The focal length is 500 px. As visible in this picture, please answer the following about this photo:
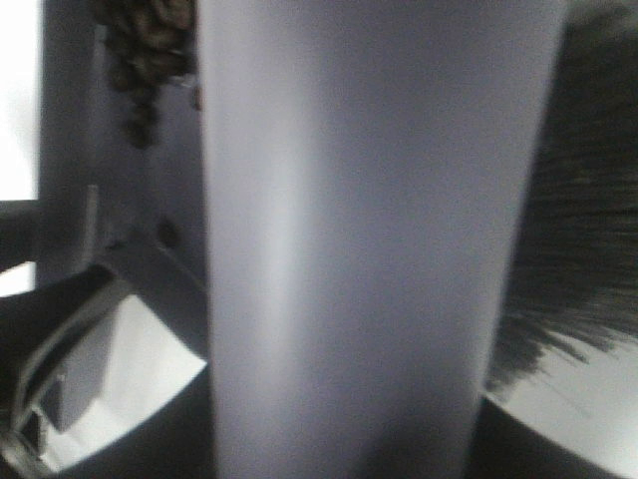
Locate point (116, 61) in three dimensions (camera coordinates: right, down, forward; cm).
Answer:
(-7.2, -5.7, 17.8)

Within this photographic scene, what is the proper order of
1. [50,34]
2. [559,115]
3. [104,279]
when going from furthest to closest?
[104,279]
[50,34]
[559,115]

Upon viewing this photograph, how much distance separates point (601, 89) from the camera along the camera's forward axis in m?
0.10

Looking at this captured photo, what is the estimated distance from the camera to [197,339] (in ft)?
0.60

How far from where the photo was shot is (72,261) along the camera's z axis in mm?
243

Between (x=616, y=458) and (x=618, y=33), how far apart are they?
9.8 centimetres

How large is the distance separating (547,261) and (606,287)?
0.01 meters

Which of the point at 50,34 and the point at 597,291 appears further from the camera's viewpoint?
the point at 50,34

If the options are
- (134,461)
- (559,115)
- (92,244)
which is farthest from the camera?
(92,244)

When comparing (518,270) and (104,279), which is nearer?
(518,270)

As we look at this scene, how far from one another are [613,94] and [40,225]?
0.724 feet

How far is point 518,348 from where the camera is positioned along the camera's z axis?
128 mm

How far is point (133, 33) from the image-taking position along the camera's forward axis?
163 millimetres

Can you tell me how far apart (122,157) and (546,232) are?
6.34 inches

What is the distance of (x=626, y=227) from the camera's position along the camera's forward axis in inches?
4.14

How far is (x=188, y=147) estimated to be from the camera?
0.18 m

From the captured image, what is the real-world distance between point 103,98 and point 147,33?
50 mm

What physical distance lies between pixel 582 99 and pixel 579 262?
0.04 m

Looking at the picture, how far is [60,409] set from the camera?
0.28m

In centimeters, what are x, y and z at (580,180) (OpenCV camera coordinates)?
(5.5, -0.9, 10.7)

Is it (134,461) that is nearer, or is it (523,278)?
(134,461)

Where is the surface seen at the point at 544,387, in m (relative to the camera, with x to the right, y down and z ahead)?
(0.057, 0.042, 0.127)

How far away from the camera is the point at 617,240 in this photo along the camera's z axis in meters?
0.11
